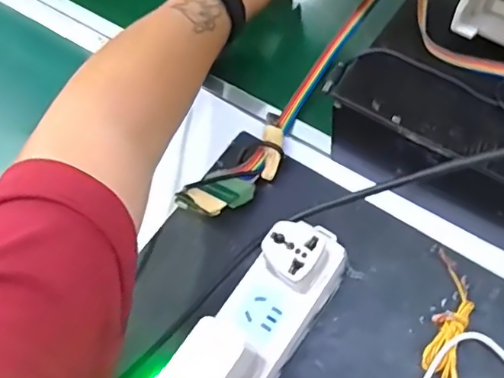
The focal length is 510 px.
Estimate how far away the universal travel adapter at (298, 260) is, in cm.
34.7
